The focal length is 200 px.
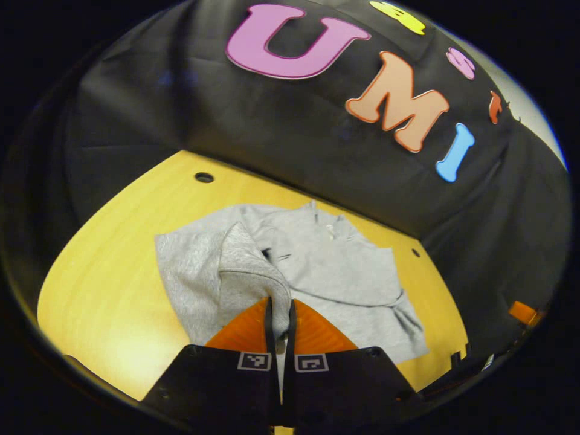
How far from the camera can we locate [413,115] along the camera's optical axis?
40.8 centimetres

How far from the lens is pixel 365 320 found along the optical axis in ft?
0.948

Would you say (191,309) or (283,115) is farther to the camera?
(283,115)

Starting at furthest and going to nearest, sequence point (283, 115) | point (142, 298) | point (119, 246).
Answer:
point (283, 115)
point (119, 246)
point (142, 298)

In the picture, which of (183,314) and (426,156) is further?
(426,156)

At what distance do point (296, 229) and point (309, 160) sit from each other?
236mm

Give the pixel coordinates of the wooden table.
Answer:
[103,302]

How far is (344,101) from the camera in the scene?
40.3 cm

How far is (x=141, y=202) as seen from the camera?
11.67 inches

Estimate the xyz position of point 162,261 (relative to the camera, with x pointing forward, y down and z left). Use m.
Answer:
(0.222, 0.069, 0.179)

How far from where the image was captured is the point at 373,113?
0.422m

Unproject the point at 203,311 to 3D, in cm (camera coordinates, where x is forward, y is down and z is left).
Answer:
(17.9, 12.1, 9.7)

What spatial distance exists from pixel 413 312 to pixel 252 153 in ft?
2.024

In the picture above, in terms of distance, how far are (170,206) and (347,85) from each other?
0.526 m

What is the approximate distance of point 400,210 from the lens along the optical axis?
2.163 feet

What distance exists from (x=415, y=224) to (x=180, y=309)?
2.852ft

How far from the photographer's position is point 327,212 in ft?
1.844

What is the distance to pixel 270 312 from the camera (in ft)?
0.369
